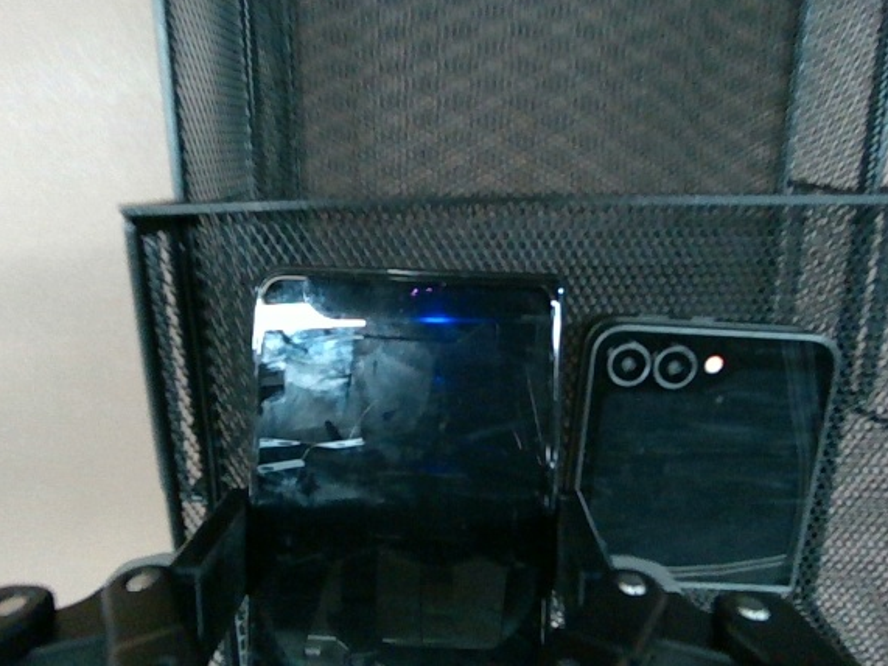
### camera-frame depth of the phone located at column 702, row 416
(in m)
0.171 m

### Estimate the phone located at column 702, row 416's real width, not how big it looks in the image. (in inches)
2.7 in

